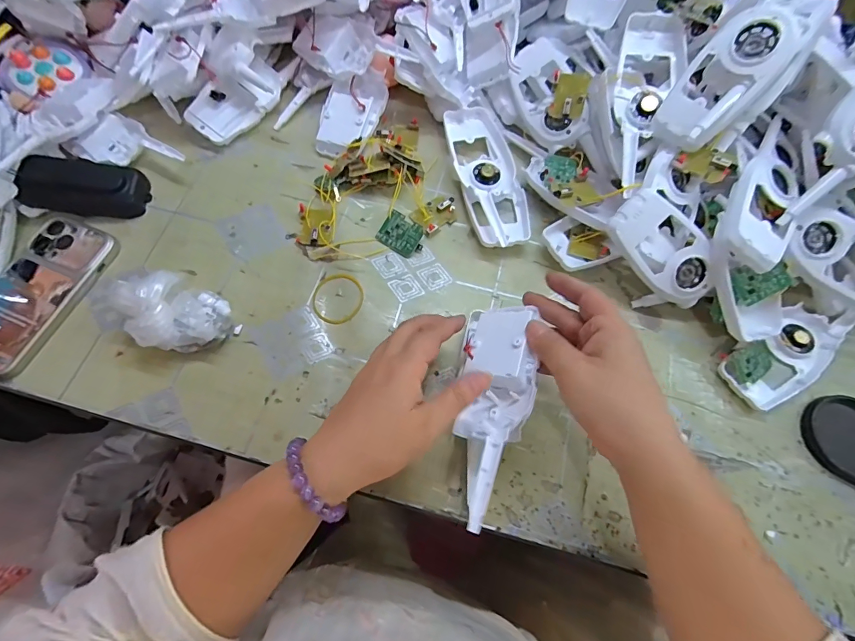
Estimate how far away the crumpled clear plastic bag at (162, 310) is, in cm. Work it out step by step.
Endpoints: (91, 302), (233, 322)
True size ≈ 12.1 cm
Size in pixels = √((233 - 91)² + (322 - 302)²) = 143 px
Focal length ≈ 410 px
Distance = focal length · true size / size in pixels = 410 · 12.1 / 143 = 34.7 cm
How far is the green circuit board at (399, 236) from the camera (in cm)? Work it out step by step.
Endpoints: (383, 223), (419, 246)
True size ≈ 4.3 cm
Size in pixels = √((419 - 383)² + (246 - 223)²) = 43 px
Distance = focal length · true size / size in pixels = 410 · 4.3 / 43 = 41.0 cm
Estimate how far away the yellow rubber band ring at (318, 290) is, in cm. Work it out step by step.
Endpoints: (311, 299), (364, 299)
True size ≈ 4.9 cm
Size in pixels = 364 - 311 = 53 px
Distance = focal length · true size / size in pixels = 410 · 4.9 / 53 = 37.9 cm
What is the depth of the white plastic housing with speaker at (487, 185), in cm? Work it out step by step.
Endpoints: (467, 108), (508, 247)
True size ≈ 15.0 cm
Size in pixels = √((508 - 467)² + (247 - 108)²) = 145 px
Distance = focal length · true size / size in pixels = 410 · 15.0 / 145 = 42.4 cm
